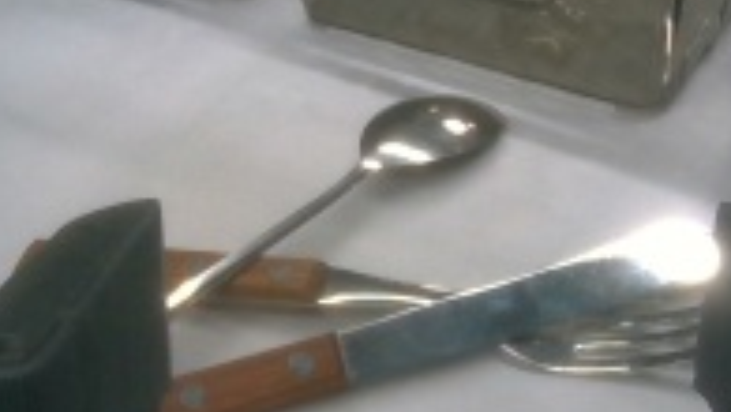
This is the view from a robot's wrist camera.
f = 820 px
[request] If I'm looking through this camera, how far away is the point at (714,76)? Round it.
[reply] 26 centimeters
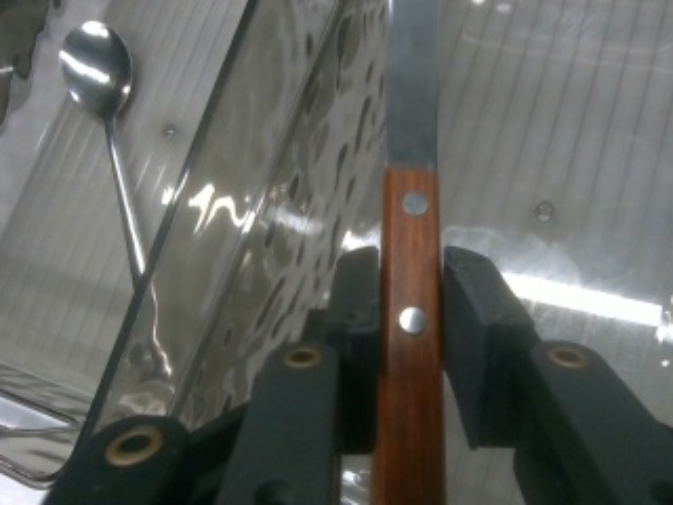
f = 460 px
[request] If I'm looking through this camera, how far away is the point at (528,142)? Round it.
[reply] 19 centimeters
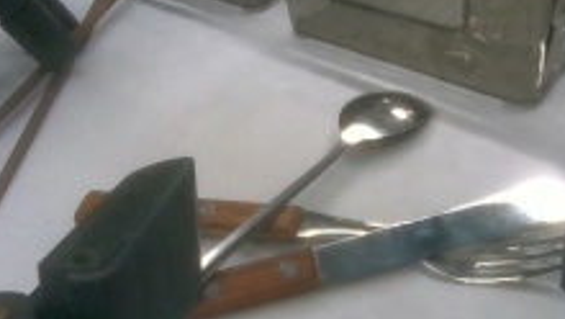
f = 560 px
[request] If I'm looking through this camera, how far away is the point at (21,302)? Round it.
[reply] 7 centimeters
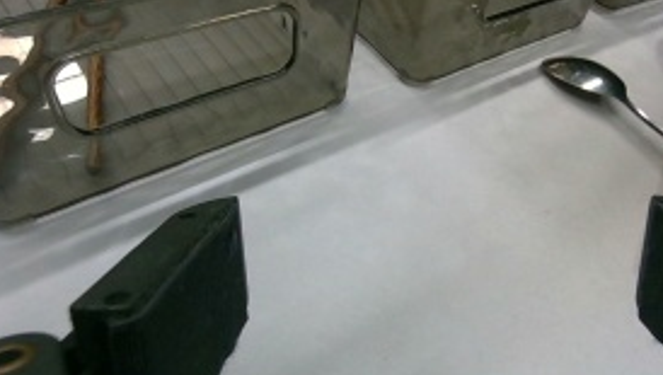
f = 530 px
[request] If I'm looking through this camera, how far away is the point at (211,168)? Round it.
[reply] 22 centimeters
